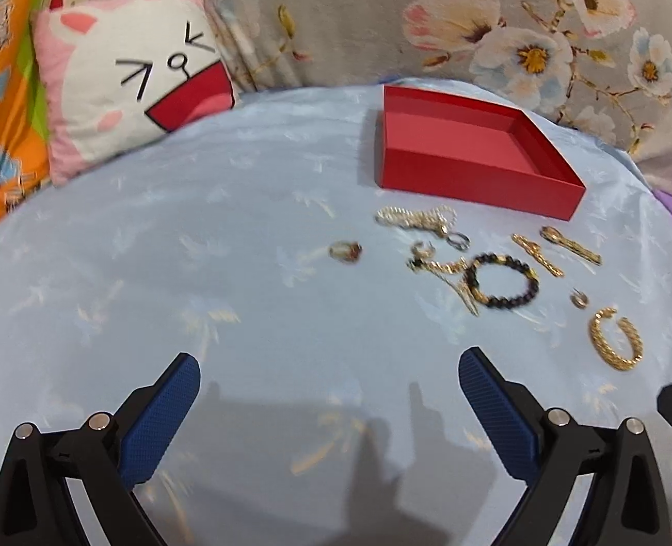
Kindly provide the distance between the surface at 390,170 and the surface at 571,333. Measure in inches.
8.8 in
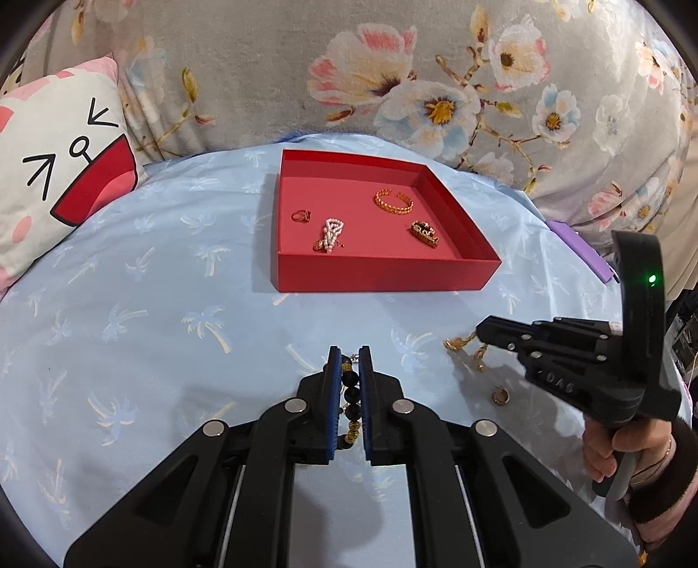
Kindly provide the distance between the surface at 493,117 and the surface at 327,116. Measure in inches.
14.0 in
